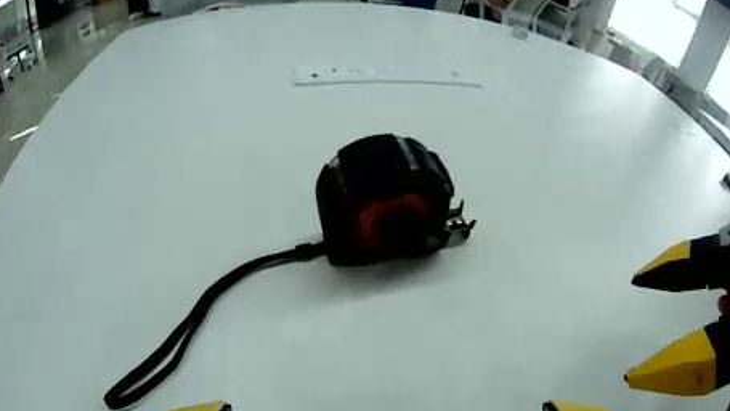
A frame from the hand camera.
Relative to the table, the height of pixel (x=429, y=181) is 7.4 centimeters.
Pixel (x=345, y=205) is 6.1 centimeters above the table.
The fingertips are 7.4 centimeters off the table.
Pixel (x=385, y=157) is 8.3 centimeters above the table.
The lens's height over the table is 19.7 centimeters.
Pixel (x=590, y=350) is 0.0 centimeters above the table.
